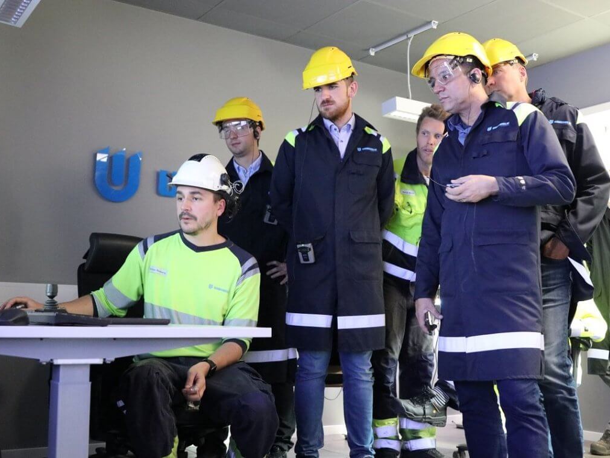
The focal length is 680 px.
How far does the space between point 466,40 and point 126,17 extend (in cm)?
253

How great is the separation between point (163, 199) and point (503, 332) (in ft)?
8.84

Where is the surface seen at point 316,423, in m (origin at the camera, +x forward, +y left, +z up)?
(2.79, -0.05, -0.80)

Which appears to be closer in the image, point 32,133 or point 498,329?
point 498,329

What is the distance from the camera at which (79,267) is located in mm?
2890

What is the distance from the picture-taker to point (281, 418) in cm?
320

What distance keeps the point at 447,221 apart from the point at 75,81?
2.58 meters

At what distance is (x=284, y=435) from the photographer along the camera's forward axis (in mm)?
3189

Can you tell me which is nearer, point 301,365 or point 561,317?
point 561,317

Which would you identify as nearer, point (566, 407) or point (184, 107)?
point (566, 407)

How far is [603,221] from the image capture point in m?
3.71

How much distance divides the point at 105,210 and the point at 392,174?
1818 millimetres

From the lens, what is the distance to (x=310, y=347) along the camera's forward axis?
280 cm

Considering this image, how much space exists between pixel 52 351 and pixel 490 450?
1.35m

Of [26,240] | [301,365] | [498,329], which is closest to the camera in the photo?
[498,329]

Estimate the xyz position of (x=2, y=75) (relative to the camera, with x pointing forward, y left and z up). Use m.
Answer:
(3.70, 1.65, 0.84)

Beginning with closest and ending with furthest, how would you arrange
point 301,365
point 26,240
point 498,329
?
point 498,329
point 301,365
point 26,240

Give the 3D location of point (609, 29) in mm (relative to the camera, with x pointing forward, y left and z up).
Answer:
(4635, -2067, 1356)

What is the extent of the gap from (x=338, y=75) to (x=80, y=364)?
186 centimetres

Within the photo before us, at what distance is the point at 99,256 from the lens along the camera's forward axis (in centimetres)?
288

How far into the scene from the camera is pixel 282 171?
9.93ft

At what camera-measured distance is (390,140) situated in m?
5.34

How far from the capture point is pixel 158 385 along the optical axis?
6.47ft
